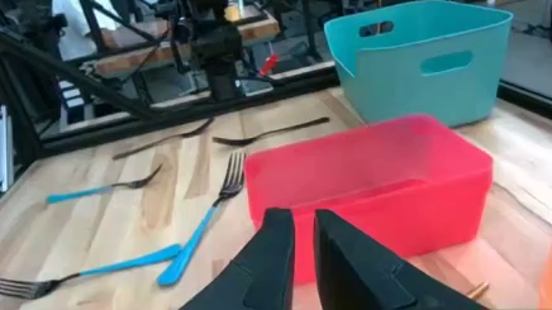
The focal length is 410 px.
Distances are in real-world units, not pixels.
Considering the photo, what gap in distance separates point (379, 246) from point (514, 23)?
471.6 centimetres

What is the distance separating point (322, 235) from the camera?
0.320 feet

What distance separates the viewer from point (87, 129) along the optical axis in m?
0.762

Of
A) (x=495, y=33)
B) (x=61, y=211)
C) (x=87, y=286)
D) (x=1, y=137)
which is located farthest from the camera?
(x=1, y=137)

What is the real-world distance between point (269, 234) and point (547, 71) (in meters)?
3.439

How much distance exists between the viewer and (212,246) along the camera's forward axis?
392 millimetres

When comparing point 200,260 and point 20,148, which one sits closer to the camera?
point 200,260

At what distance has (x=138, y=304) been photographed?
33.9cm

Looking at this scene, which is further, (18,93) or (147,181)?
(18,93)

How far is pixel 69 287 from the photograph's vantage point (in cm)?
37.7

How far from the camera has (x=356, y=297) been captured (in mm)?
75

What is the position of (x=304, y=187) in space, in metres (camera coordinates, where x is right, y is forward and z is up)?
(0.028, 0.415, -0.033)

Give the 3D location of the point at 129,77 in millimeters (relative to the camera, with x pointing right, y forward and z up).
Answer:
(-626, 1759, 330)

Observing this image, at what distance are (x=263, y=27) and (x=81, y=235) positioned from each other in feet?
4.655

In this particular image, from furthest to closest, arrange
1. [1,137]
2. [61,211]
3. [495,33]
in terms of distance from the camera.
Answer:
[1,137], [61,211], [495,33]

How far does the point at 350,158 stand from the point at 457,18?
34.7 centimetres

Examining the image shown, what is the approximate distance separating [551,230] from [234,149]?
38.9cm

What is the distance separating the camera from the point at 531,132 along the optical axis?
0.462 metres

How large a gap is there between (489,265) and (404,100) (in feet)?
0.725

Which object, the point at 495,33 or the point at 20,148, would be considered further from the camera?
the point at 20,148

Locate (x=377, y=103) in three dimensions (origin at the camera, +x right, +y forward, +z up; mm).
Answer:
(121, 496, 62)

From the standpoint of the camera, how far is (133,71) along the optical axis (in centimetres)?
174.6

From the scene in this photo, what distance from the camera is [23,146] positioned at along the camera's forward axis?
28.22 inches
